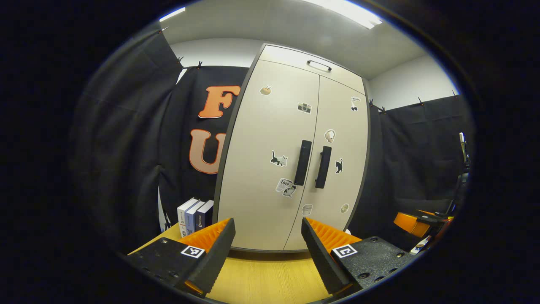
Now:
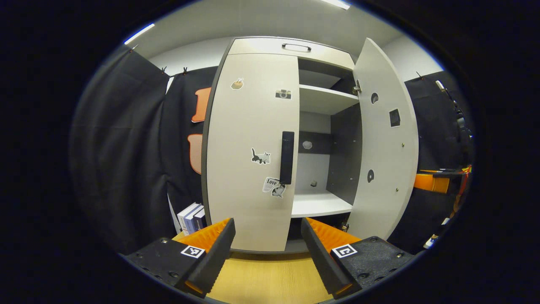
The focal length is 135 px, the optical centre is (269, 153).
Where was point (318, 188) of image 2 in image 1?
hidden
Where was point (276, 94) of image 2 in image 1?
[299, 107]
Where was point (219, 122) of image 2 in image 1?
[245, 123]
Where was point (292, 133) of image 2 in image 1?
[309, 142]
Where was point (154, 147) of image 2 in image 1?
[154, 136]
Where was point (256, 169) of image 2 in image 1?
[272, 170]
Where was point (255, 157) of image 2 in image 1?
[273, 158]
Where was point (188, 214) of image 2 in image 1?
[189, 208]
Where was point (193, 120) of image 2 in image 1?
[200, 115]
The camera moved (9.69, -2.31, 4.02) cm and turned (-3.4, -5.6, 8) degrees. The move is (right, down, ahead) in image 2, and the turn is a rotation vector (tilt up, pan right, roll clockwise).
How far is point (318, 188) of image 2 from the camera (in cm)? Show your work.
Same point in image 1: hidden, so can't triangulate
Depth: about 72.2 cm
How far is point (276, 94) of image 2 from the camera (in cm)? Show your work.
Same point in image 1: (299, 107)
Lens distortion: too large to triangulate
Depth: about 38.5 cm
